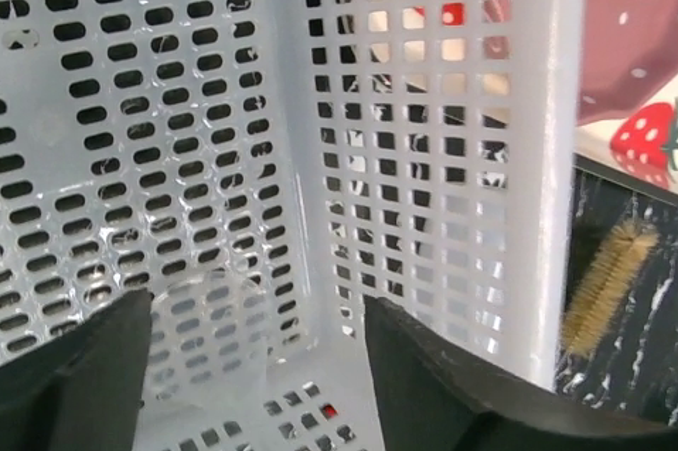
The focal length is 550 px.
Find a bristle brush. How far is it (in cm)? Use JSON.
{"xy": [606, 287], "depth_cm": 35.6}
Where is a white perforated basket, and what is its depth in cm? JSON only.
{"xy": [70, 144], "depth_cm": 19.4}
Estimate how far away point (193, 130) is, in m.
0.212
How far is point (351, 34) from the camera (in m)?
0.196
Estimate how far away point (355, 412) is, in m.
0.246
